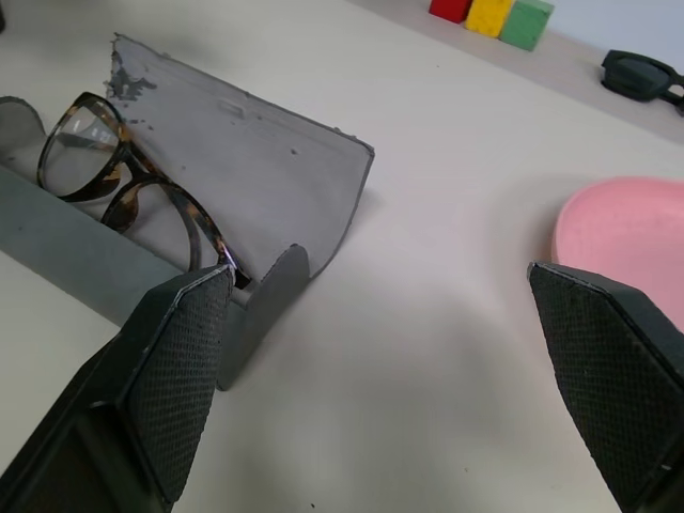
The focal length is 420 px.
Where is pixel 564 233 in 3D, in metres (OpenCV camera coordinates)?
(0.115, -0.011, 0.215)

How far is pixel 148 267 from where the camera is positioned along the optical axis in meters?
0.149

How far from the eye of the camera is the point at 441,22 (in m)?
0.504

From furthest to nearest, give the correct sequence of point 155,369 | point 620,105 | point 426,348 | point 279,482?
1. point 620,105
2. point 426,348
3. point 279,482
4. point 155,369

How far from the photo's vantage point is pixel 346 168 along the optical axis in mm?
198

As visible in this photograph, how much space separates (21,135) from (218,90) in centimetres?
10.5

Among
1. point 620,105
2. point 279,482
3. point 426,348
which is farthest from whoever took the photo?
point 620,105

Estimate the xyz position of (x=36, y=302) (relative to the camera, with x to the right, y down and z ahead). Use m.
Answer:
(-0.115, 0.018, 0.158)

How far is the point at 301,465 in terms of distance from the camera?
0.439 feet

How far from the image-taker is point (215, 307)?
90mm

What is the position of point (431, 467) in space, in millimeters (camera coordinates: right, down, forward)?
(30, 69, 137)

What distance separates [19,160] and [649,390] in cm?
25.9

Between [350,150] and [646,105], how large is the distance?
1.352 ft

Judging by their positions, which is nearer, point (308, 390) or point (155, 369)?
point (155, 369)

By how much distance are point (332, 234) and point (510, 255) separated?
98 mm

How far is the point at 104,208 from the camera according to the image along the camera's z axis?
185 mm

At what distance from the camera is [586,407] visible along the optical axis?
78 mm

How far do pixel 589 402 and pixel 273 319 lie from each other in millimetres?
115

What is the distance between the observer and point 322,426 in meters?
0.144

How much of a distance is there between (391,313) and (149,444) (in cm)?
13.4

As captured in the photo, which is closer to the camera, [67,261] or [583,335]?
[583,335]

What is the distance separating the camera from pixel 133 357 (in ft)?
0.199
